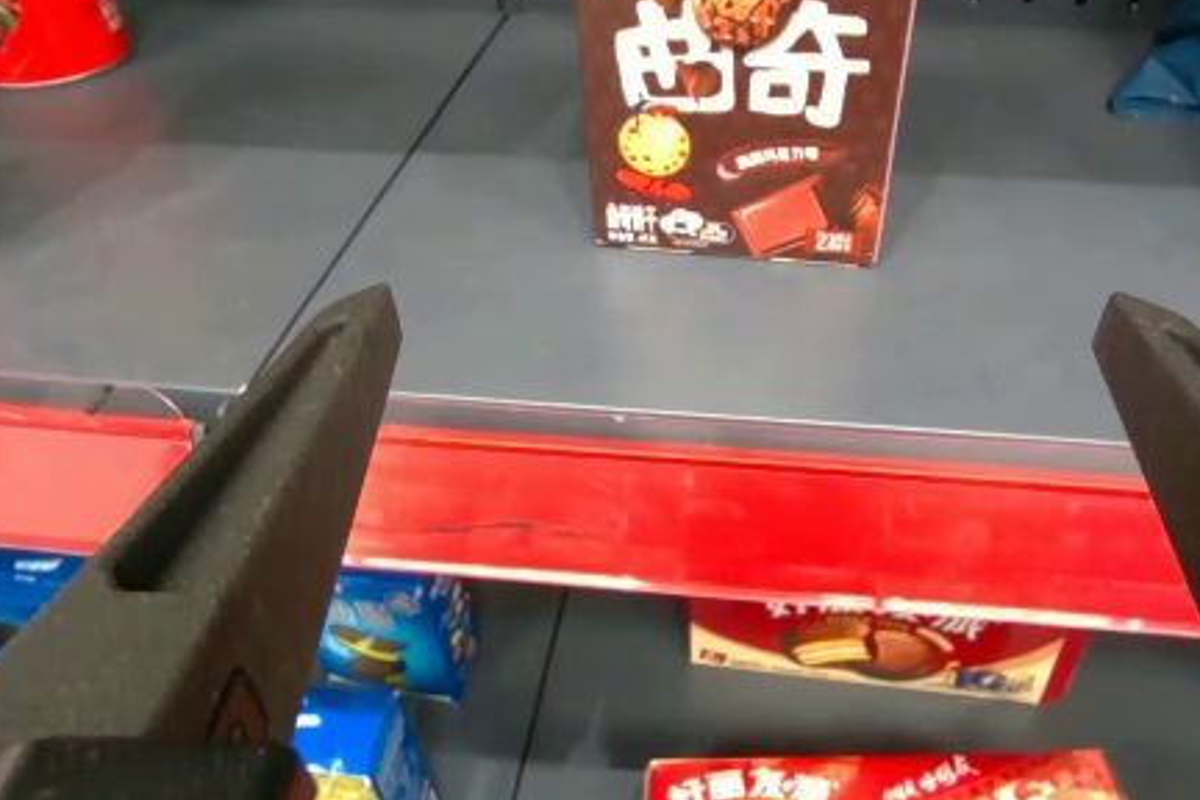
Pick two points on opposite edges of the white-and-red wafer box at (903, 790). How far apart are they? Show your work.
Actual size ≈ 25.1 cm
Edges: (648, 790), (1118, 790)
Size in pixels = 1118 - 648 = 470 px
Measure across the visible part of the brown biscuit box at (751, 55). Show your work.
Actual size ≈ 9.0 cm
Edges: (584, 55), (906, 55)
Size in pixels = 906 - 584 = 322 px
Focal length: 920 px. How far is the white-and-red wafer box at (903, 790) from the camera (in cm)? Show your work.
Distance = focal length · actual size / size in pixels = 920 · 25.1 / 470 = 49.1 cm
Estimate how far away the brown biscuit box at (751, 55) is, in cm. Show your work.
Distance = focal length · actual size / size in pixels = 920 · 9.0 / 322 = 25.7 cm
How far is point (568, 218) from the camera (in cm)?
32.0
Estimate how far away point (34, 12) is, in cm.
38.5
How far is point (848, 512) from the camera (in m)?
0.233
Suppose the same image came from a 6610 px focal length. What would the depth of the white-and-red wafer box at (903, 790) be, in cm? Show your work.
Distance = focal length · actual size / size in pixels = 6610 · 25.1 / 470 = 353.0 cm
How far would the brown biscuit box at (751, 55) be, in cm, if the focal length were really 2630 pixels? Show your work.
Distance = focal length · actual size / size in pixels = 2630 · 9.0 / 322 = 73.5 cm
